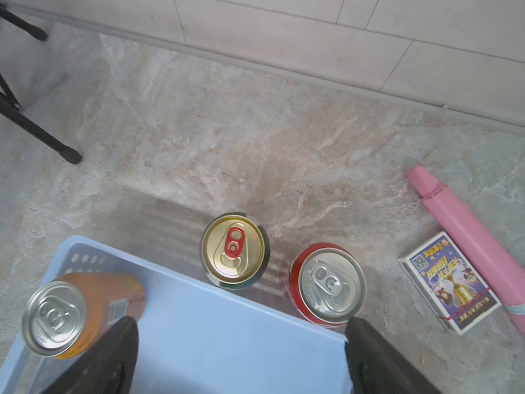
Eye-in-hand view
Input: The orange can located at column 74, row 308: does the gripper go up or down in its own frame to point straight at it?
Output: down
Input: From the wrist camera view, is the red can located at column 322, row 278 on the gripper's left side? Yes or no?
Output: no
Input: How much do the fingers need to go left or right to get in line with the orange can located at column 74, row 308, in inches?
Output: 5.6 in to the left
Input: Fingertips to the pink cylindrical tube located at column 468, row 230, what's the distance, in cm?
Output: 32.7 cm
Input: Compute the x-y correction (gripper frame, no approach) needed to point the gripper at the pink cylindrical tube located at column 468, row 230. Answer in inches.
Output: 10.3 in to the right; 3.3 in down
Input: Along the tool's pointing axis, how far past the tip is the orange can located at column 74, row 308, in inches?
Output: 3.3 in
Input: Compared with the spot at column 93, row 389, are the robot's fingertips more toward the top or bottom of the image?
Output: top
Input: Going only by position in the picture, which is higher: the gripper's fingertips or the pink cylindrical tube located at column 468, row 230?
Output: the pink cylindrical tube located at column 468, row 230
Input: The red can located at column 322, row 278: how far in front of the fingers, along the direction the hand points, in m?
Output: 0.092 m
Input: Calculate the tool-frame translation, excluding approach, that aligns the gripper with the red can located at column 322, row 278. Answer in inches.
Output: 2.6 in to the right; 2.8 in down
